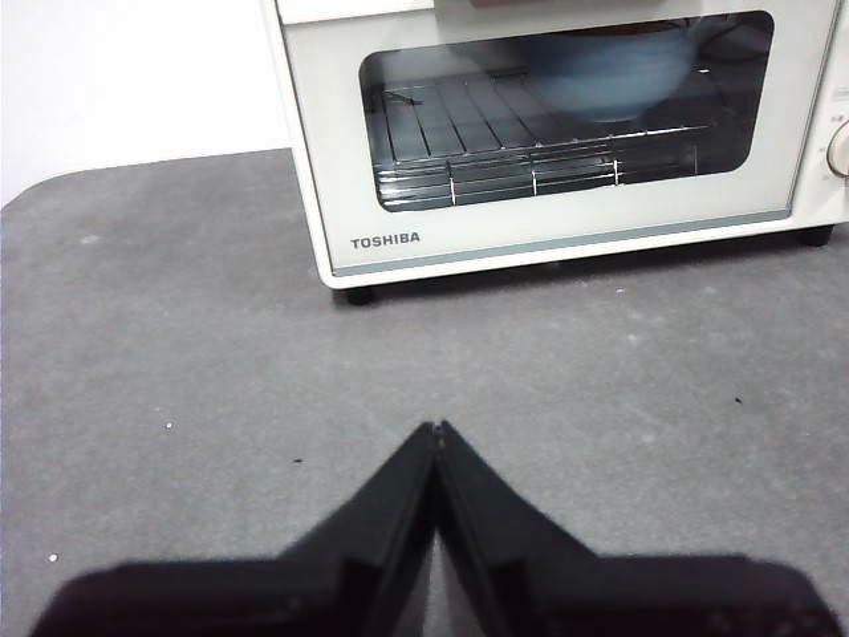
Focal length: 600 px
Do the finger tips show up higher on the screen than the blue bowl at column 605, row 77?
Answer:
no
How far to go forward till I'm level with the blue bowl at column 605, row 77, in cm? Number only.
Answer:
24.7
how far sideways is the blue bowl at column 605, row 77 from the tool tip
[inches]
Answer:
right 3.6
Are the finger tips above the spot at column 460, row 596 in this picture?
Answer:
yes
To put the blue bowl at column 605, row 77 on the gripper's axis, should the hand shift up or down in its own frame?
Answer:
up
